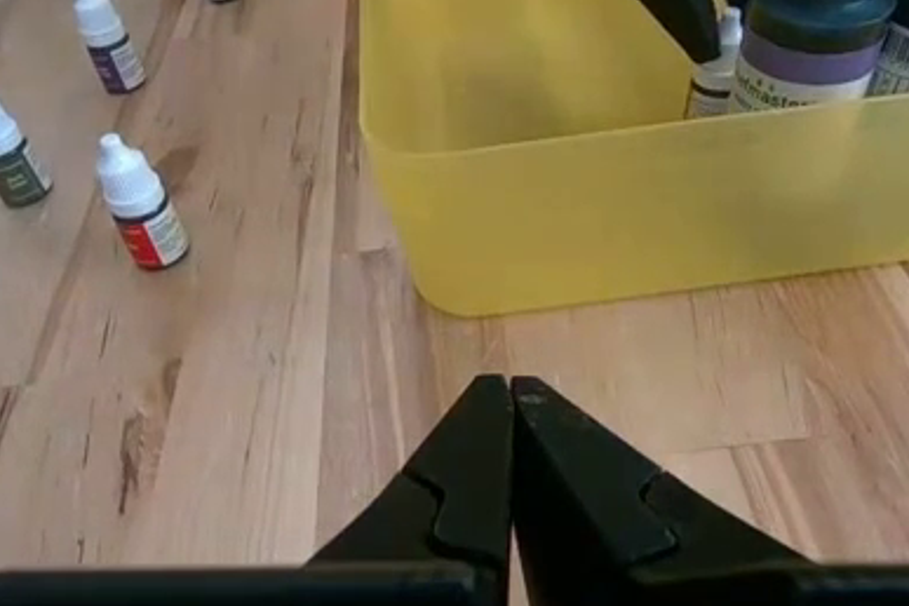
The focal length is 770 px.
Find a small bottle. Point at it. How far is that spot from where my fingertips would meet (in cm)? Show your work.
Where the fingertips would meet: at (509, 406), depth ~ 10.9 cm
Small bottle: at (151, 226), depth ~ 24.9 cm
Ahead = object depth - fingertip depth = 24.9 - 10.9 = 14.0 cm
Right of the fingertips ~ -10.3 cm
Down from the fingertips ~ -3.4 cm
Straight-line distance = sqrt(ahead**2 + right**2 + down**2) = sqrt(14.0**2 + (-10.3)**2 + (-3.4)**2) = 17.7 cm
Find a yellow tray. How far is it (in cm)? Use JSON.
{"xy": [567, 198], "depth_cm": 19.1}
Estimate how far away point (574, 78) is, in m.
0.32
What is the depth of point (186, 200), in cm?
28.8
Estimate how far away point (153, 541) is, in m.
0.19
